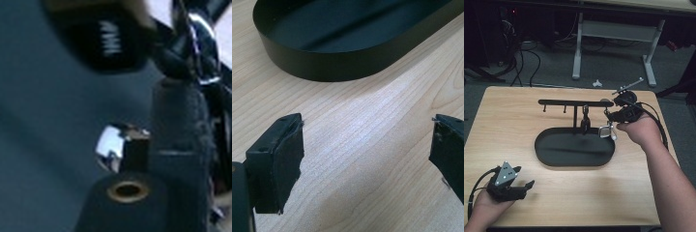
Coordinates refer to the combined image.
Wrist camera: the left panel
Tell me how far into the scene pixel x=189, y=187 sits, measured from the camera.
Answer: 7.9 centimeters.
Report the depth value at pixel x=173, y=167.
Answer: 7.9 centimeters.
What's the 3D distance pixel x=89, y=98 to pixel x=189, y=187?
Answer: 21.5 centimeters.
